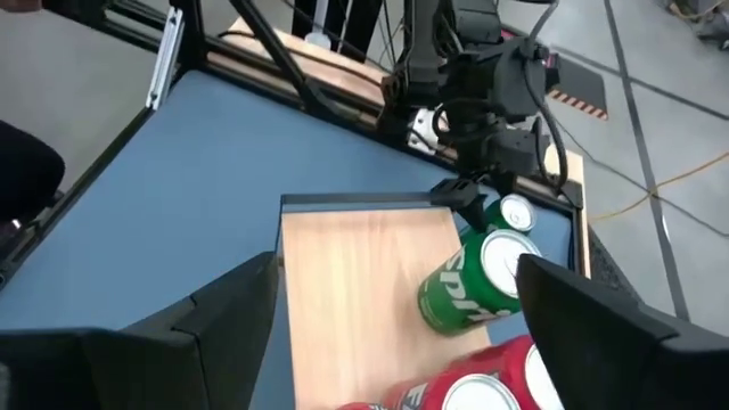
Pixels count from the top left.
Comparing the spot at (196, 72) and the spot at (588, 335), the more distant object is the spot at (196, 72).
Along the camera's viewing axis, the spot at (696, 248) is 79.7 inches out.
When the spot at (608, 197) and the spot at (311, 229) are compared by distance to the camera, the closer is the spot at (311, 229).
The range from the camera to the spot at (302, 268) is 13.8 inches.
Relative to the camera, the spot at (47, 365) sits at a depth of 1.4 inches.
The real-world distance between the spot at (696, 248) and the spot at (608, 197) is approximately 21.8 inches.
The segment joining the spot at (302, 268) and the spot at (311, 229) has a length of 1.7 inches.
